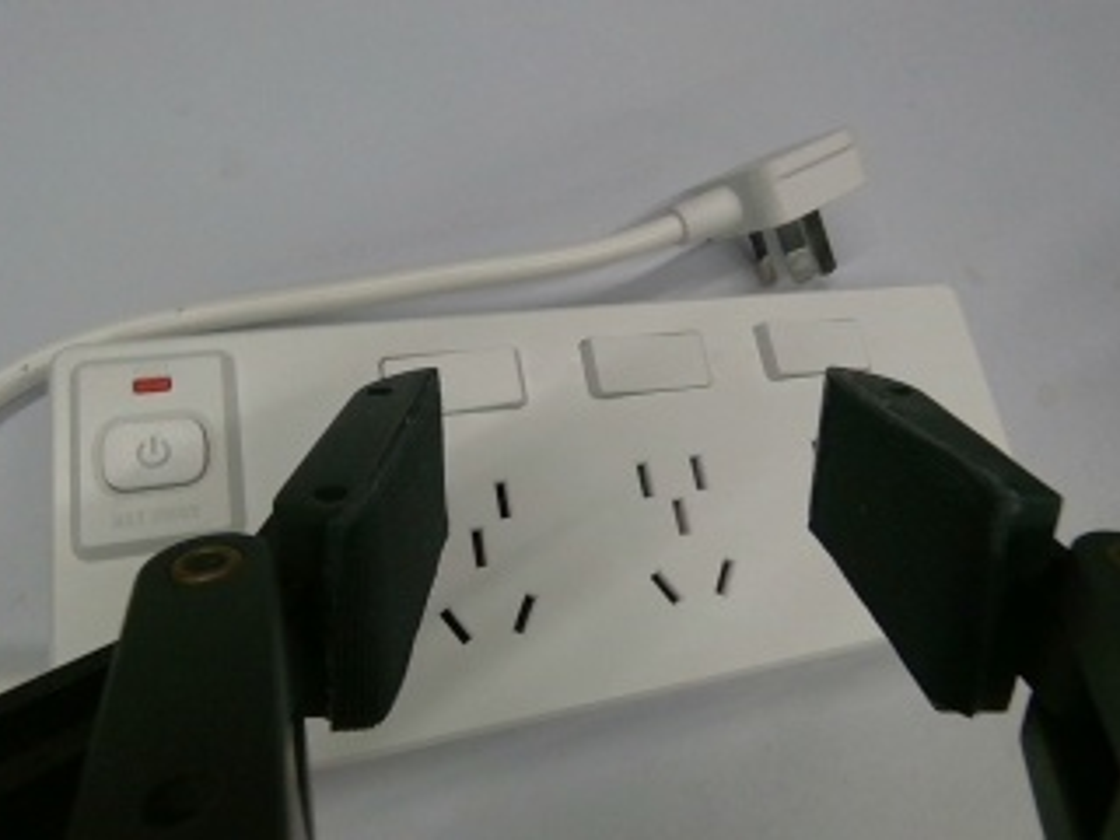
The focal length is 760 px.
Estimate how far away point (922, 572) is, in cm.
8.4
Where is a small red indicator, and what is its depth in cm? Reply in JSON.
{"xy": [152, 383], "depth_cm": 14.6}
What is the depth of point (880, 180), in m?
0.238
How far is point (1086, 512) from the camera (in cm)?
22.1
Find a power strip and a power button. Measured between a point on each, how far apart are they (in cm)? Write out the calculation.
Power strip: pixel (638, 579), depth ≈ 15.5 cm
Power button: pixel (155, 446), depth ≈ 14.2 cm
Gap in the image plane ≈ 9.6 cm
Depth gap = 15.5 − 14.2 = 1.3 cm
Straight-line distance = √(gap in the image plane² + depth gap²) = √(9.6² + 1.3²) = 9.7 cm
